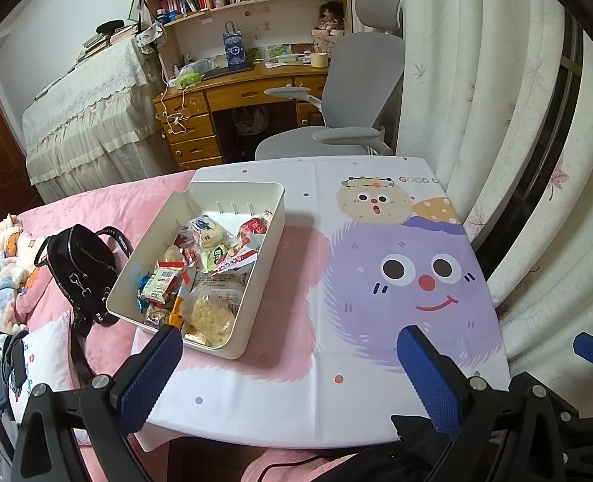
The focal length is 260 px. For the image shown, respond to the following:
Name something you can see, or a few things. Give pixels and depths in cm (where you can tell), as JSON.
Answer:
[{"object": "black handbag", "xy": [80, 264], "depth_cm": 49.9}, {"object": "cartoon tablecloth", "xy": [330, 206], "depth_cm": 54.8}, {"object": "white plastic storage bin", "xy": [266, 264]}, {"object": "pink bedspread", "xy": [92, 206], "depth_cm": 88.0}, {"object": "wrapped snacks", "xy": [201, 272], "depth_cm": 42.0}]

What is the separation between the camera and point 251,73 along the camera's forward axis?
1213 millimetres

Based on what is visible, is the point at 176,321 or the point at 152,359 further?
the point at 176,321

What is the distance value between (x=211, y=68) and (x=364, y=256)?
5.518ft

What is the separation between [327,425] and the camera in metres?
0.284

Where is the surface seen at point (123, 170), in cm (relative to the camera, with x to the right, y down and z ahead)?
(-117.6, -50.5, 143.1)

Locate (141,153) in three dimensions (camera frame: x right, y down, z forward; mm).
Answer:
(-966, -569, 1344)

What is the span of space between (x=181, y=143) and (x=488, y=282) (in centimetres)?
165.8

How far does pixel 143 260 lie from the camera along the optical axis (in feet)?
1.383

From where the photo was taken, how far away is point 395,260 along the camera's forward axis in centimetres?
44.6

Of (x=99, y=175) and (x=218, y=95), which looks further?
(x=99, y=175)

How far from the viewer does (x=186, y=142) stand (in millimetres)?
1429

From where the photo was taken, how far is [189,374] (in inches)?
13.39

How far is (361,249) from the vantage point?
1.533ft

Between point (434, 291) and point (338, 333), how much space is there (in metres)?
0.188

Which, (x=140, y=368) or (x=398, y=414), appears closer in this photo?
(x=140, y=368)

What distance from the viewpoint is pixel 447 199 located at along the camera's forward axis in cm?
54.3

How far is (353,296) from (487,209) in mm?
313
